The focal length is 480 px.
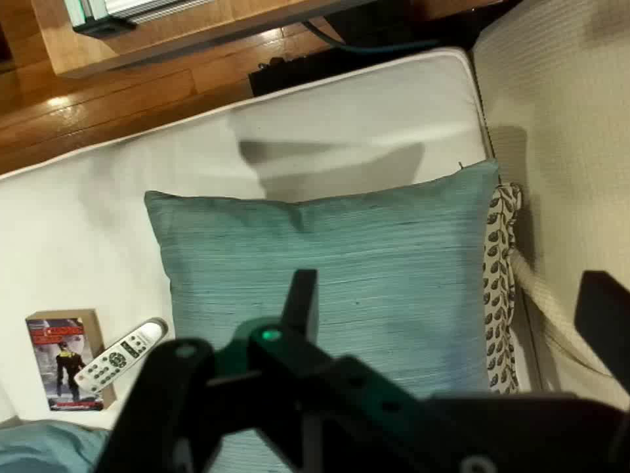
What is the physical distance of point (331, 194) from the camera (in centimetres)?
69.8

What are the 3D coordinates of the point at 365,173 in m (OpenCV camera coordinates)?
(0.072, -0.090, 0.685)

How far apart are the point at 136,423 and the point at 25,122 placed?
155.3cm

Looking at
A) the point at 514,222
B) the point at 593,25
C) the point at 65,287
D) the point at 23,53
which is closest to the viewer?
the point at 593,25

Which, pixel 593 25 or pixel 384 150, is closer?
pixel 593 25

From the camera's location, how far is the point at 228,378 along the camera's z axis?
0.11m

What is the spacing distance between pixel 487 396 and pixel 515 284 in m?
0.64

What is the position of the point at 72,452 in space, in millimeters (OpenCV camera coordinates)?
(-419, 377, 876)

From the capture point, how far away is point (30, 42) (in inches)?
52.87

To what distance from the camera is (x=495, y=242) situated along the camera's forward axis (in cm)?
56.4

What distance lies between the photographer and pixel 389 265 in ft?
1.45

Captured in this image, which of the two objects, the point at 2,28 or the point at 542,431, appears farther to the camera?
the point at 2,28

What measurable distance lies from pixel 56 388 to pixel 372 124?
0.69 meters

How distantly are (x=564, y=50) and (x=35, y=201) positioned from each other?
2.611 ft

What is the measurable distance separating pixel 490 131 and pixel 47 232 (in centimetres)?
71.1

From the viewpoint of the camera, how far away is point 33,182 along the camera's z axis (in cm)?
81.9

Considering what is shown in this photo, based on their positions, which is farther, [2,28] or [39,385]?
[2,28]

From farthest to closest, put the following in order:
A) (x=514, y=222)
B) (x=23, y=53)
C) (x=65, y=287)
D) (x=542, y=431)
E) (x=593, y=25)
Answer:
(x=23, y=53) → (x=65, y=287) → (x=514, y=222) → (x=593, y=25) → (x=542, y=431)

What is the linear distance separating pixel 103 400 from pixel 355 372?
873 millimetres

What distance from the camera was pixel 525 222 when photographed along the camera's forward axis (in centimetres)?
60.8

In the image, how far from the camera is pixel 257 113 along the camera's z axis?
70.9cm

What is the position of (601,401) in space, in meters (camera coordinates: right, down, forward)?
(0.347, 0.199, 0.556)

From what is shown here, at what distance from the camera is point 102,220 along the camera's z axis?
2.607 ft
